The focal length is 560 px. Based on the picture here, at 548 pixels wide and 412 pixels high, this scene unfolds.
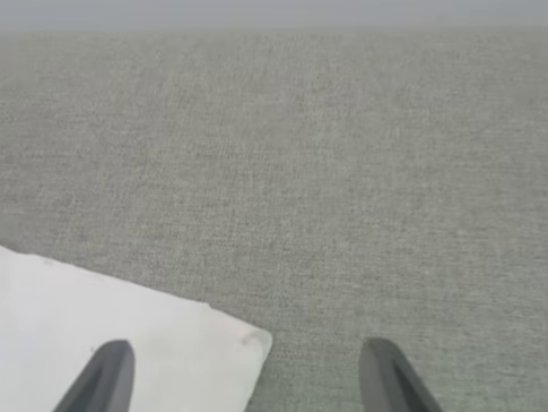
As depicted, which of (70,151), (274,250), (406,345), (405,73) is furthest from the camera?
(405,73)

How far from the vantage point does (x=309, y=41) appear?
0.929 feet

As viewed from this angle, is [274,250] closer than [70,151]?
Yes

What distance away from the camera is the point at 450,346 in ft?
0.561

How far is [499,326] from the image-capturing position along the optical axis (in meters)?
0.176

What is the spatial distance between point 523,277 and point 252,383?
0.096 metres

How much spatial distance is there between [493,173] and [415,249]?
4.9cm

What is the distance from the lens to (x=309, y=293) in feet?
0.601

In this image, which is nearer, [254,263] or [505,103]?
[254,263]

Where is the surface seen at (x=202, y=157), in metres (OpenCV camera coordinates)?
(-0.029, -0.019, 0.226)

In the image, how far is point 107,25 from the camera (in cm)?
45.2

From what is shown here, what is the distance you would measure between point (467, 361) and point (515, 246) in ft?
0.163

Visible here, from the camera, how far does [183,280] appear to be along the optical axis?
0.187 m

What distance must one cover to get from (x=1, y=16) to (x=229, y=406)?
41.4cm

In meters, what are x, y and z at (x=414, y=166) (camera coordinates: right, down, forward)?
(0.053, -0.015, 0.221)

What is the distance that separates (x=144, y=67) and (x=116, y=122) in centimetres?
4.1

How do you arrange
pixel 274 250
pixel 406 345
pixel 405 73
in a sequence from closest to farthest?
pixel 406 345 → pixel 274 250 → pixel 405 73

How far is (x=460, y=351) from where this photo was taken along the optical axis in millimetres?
170

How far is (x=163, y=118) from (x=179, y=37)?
2.48 inches

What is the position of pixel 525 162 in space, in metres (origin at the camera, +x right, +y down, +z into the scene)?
(0.096, -0.016, 0.222)

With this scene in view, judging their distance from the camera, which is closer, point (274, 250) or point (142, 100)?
point (274, 250)

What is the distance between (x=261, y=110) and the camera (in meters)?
0.246

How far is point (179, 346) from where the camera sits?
16.7 centimetres
